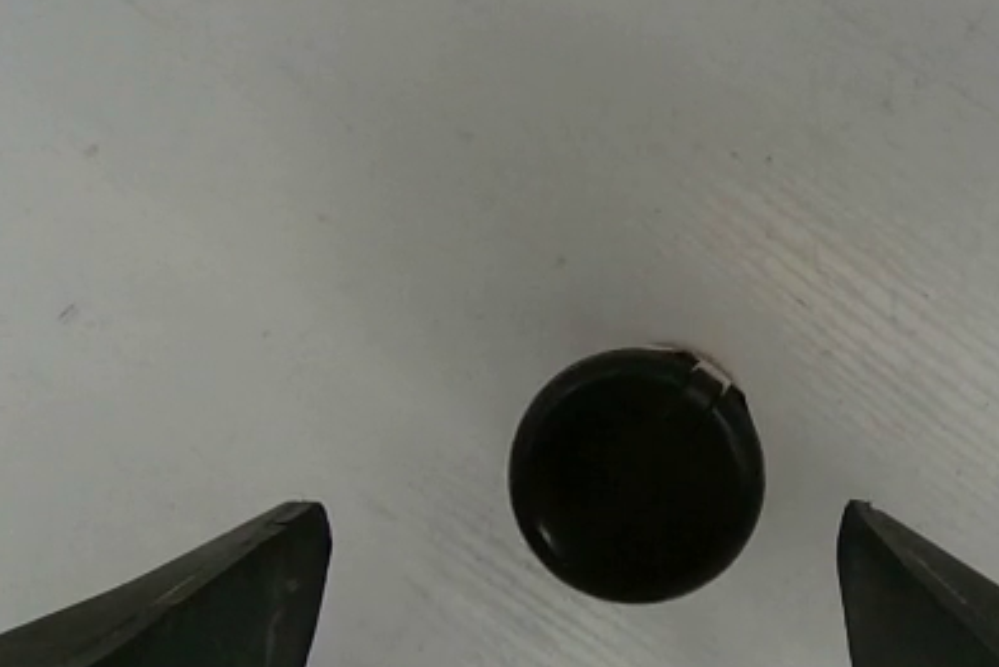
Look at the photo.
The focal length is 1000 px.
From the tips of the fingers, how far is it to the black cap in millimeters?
14 millimetres
